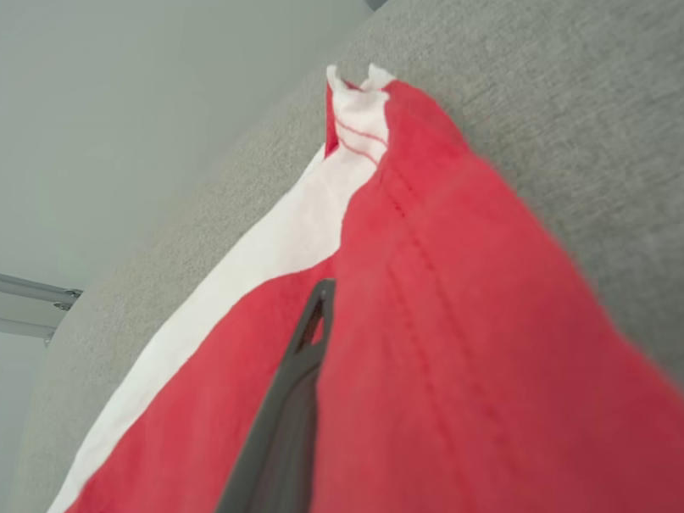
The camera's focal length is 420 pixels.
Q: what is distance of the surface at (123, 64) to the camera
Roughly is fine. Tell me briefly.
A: Looking through the camera, the surface at (123, 64) is about 51 cm away.
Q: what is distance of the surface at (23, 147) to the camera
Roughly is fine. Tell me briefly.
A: Looking through the camera, the surface at (23, 147) is about 61 cm away.
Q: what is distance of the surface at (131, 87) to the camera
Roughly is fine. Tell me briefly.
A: Looking through the camera, the surface at (131, 87) is about 54 cm away.
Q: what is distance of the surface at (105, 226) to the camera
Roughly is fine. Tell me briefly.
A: Looking through the camera, the surface at (105, 226) is about 81 cm away.
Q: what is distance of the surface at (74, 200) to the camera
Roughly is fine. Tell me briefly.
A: Looking through the camera, the surface at (74, 200) is about 73 cm away.
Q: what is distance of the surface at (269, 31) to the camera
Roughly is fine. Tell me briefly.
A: Looking through the camera, the surface at (269, 31) is about 49 cm away.
